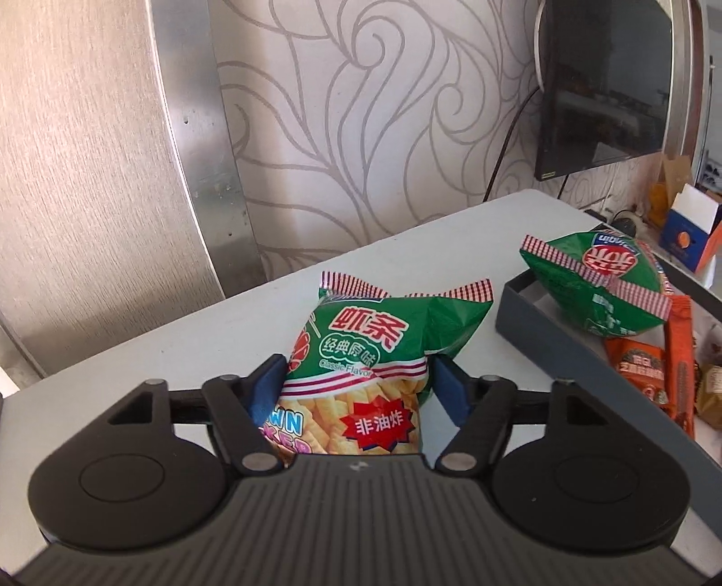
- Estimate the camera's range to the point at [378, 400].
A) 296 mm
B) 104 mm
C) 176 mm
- B
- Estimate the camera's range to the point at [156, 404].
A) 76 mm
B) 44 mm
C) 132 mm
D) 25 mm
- A
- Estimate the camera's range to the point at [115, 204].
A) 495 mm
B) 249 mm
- B
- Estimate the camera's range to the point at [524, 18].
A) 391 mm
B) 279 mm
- A
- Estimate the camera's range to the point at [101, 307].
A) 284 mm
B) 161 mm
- A
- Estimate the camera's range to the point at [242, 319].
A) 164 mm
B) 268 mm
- B
